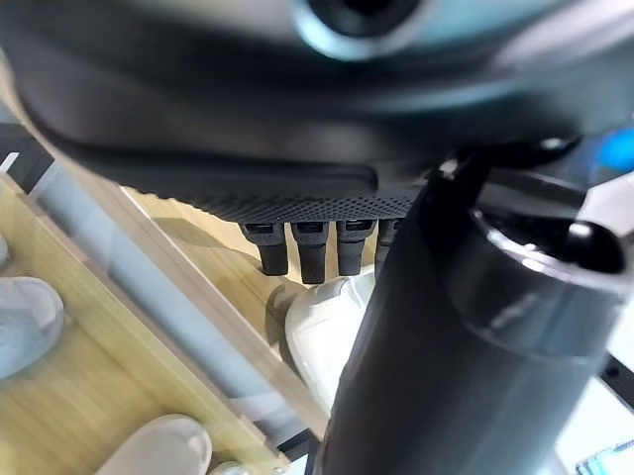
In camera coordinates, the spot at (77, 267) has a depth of 380 mm.
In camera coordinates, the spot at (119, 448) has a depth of 355 mm.
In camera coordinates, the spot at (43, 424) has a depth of 333 mm.
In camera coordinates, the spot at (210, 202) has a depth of 71 mm.
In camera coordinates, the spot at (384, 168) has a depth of 61 mm.
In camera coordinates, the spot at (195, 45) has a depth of 42 mm.
